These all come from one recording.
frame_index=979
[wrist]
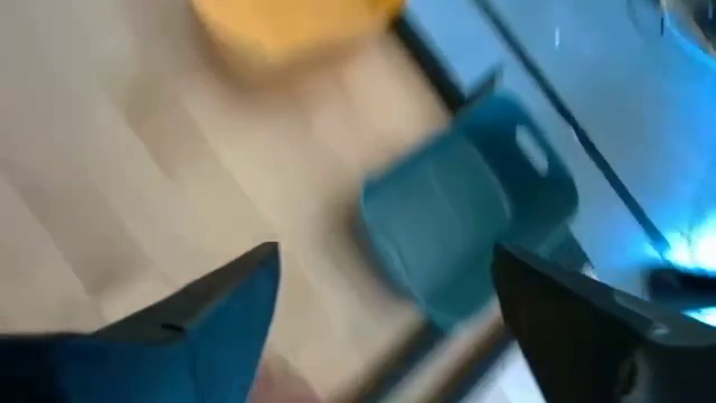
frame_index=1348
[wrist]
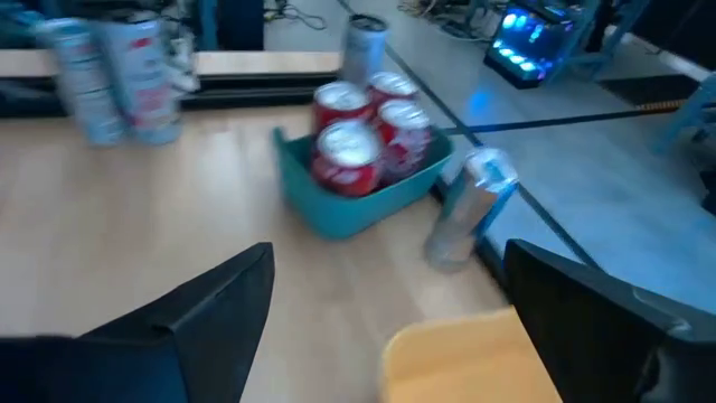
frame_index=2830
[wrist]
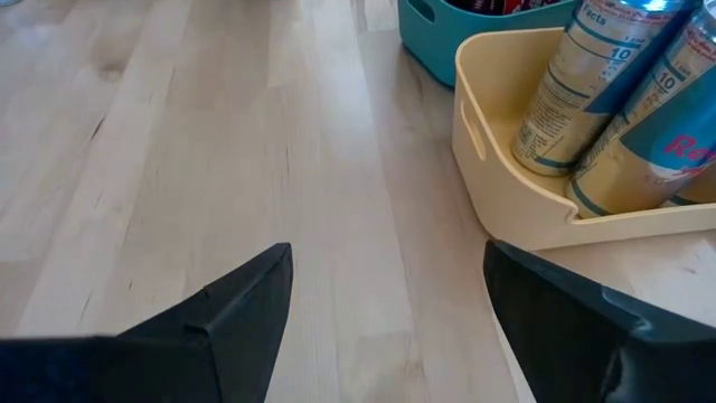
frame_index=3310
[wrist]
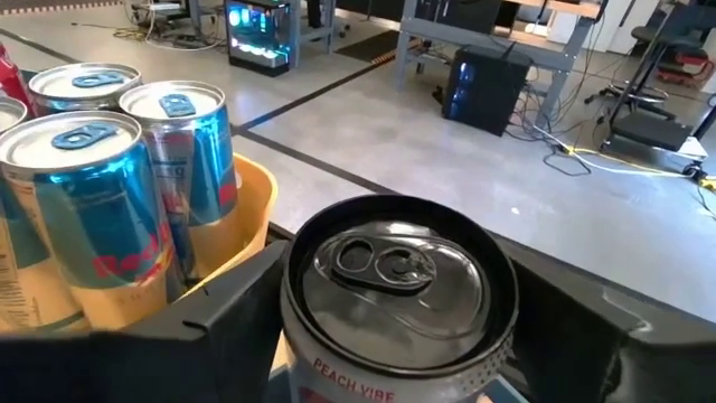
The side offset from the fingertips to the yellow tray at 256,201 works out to 7.8 centimeters left.
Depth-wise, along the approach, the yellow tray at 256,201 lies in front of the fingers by 13.1 centimeters.
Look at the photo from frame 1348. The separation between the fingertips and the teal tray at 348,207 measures 24.8 centimeters.
